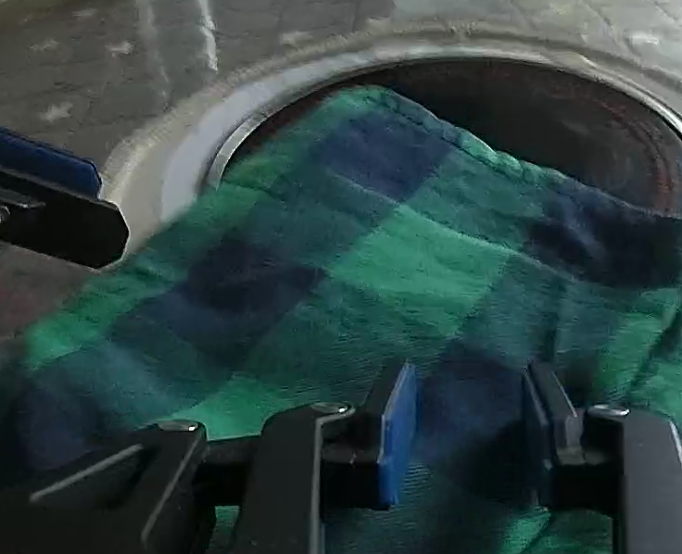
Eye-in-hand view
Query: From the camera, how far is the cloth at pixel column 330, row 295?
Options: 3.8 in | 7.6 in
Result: 7.6 in
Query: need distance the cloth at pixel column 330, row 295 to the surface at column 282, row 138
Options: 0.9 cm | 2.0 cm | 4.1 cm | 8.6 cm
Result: 8.6 cm
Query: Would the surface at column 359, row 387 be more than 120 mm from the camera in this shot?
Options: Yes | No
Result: Yes
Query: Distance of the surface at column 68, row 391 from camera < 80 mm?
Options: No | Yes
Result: No
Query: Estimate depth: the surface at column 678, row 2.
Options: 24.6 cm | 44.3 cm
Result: 44.3 cm
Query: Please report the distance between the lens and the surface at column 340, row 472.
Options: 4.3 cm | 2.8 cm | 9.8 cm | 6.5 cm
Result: 9.8 cm
